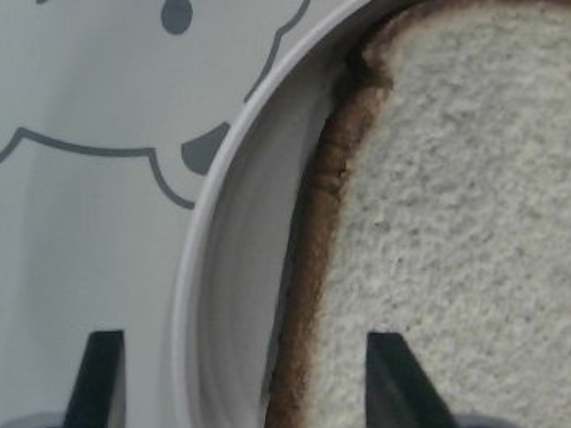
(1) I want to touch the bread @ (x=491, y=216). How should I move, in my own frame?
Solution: 2.8 inches right, then 0.8 inches up, then 2.0 inches forward
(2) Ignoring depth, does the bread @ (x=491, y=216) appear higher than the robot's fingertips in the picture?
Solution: yes
